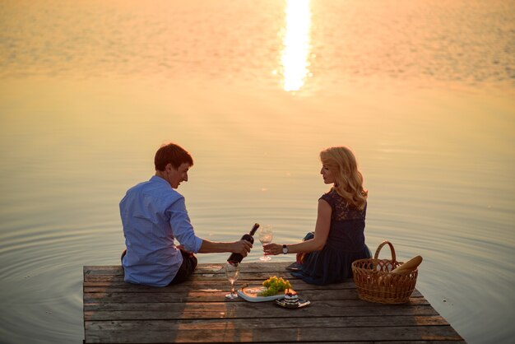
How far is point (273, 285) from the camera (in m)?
6.582
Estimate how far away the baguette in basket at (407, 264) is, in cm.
645.9
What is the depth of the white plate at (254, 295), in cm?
655.9
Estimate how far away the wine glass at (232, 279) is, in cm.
647.3
